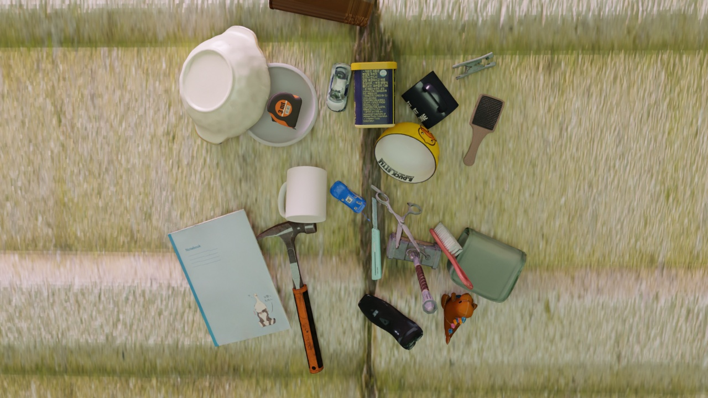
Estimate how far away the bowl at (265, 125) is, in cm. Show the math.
Edge pixels: (297, 68), (274, 146)
Actual size ~ 15.1 cm
Size in pixels = sqrt((297 - 274)**2 + (146 - 68)**2) = 81 px
Focal length ~ 510 px
Depth = focal length * actual size / size in pixels = 510 * 15.1 / 81 = 95.1 cm
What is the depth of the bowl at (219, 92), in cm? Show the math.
Edge pixels: (204, 40), (243, 133)
Actual size ~ 17.8 cm
Size in pixels = sqrt((243 - 204)**2 + (133 - 40)**2) = 101 px
Depth = focal length * actual size / size in pixels = 510 * 17.8 / 101 = 89.9 cm
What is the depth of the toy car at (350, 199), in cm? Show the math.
Edge pixels: (330, 187), (363, 212)
Actual size ~ 7.8 cm
Size in pixels = sqrt((363 - 330)**2 + (212 - 187)**2) = 41 px
Depth = focal length * actual size / size in pixels = 510 * 7.8 / 41 = 97.0 cm
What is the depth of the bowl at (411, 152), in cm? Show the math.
Edge pixels: (374, 152), (439, 152)
Actual size ~ 11.8 cm
Size in pixels = 439 - 374 = 65 px
Depth = focal length * actual size / size in pixels = 510 * 11.8 / 65 = 92.6 cm
